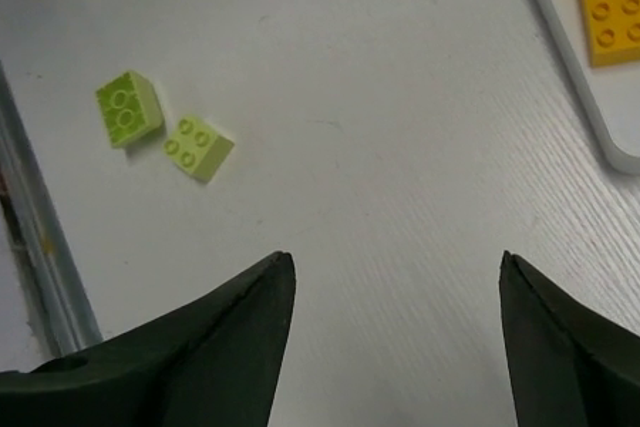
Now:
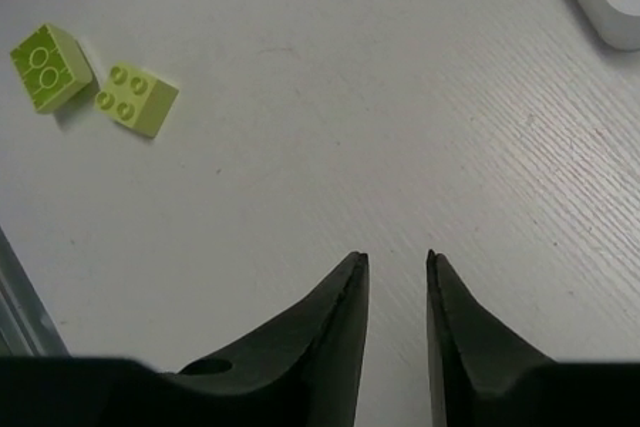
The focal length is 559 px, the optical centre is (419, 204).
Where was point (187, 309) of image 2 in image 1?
hidden
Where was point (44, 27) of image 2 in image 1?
[128, 73]
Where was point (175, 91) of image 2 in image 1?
[231, 145]
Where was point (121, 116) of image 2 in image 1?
[183, 162]
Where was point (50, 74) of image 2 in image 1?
[127, 115]
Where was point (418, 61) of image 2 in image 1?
[446, 154]
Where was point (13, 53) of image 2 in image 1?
[98, 92]
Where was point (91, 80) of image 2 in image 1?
[160, 125]
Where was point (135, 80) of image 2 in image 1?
[200, 133]
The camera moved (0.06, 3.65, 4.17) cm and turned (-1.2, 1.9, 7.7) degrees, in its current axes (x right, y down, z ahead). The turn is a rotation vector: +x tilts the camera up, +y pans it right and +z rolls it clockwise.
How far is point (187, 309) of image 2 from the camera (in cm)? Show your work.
Same point in image 1: hidden, so can't triangulate
Depth by eye ≈ 30.2 cm
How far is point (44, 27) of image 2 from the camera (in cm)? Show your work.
Same point in image 1: (128, 73)
Lens distortion: small
With the camera's turn undone = (128, 73) rotated by (1.2, -1.9, -7.7) degrees = (86, 101)
Disparity in y = 101 - 27 = 74 px
Pixels from centre = 101 - 204 = -103 px
Depth = (focal length * move down - pixels from centre * move ahead) / disparity = (559 * 3.65 - (-103) * 4.17) / 74 = (2040.35 - (-429.51)) / 74 = 2469.86 / 74 = 33.4 cm
